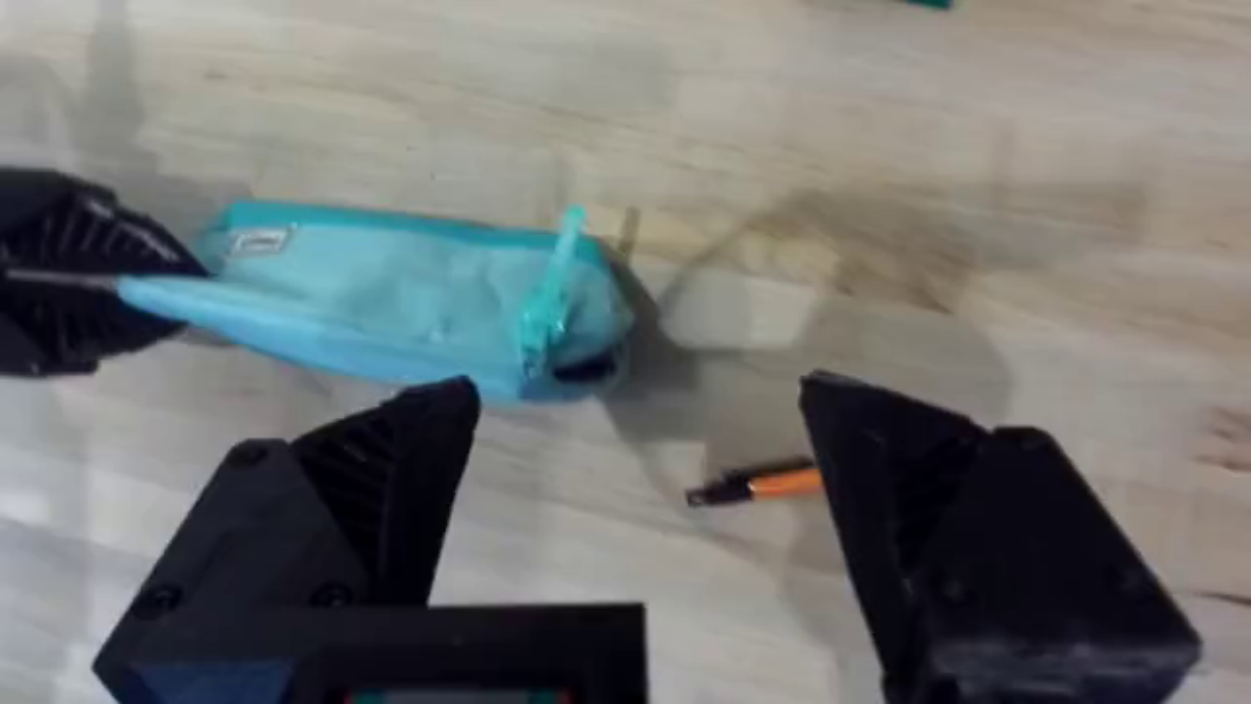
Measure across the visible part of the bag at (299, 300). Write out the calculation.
True span ≈ 21.7 cm
Endpoints: (121, 298), (626, 305)
Span in pixels = √((626 - 121)² + (305 - 298)²) = 505 px
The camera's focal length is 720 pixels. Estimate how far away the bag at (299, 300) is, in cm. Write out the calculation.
Distance from the camera = focal length · true span / span in pixels = 720 · 21.7 / 505 = 30.9 cm
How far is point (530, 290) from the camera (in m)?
0.303
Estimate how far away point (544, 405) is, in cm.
37.7
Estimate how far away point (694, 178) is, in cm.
35.3
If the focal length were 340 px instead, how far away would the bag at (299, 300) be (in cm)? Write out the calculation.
Distance from the camera = focal length · true span / span in pixels = 340 · 21.7 / 505 = 14.6 cm
